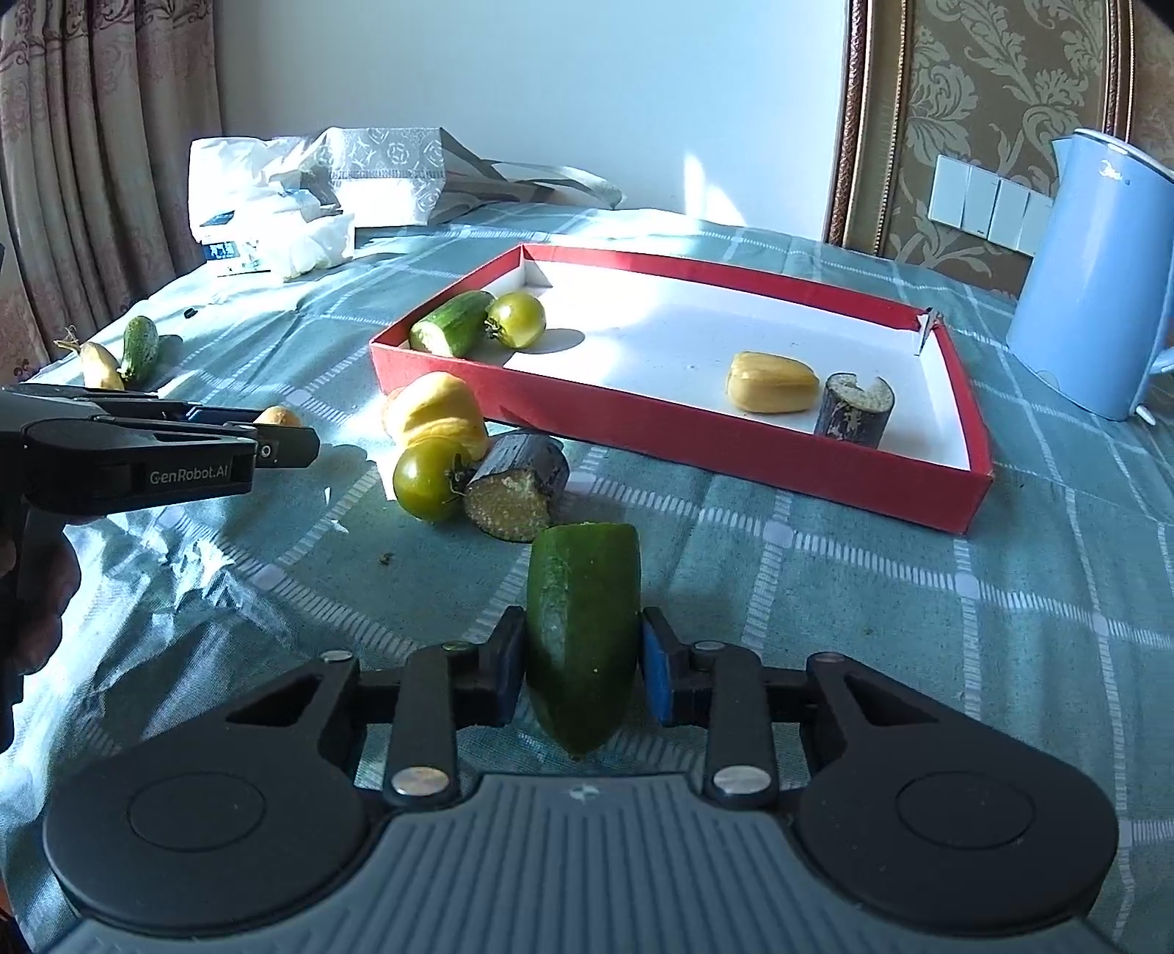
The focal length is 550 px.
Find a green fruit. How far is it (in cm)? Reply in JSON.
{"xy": [585, 568], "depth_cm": 13.0}
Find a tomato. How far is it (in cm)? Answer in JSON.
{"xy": [430, 475], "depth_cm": 20.6}
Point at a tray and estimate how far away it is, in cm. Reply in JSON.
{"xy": [629, 362], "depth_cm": 31.2}
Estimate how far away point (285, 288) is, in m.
0.450
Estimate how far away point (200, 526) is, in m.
0.215
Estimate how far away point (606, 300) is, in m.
0.378
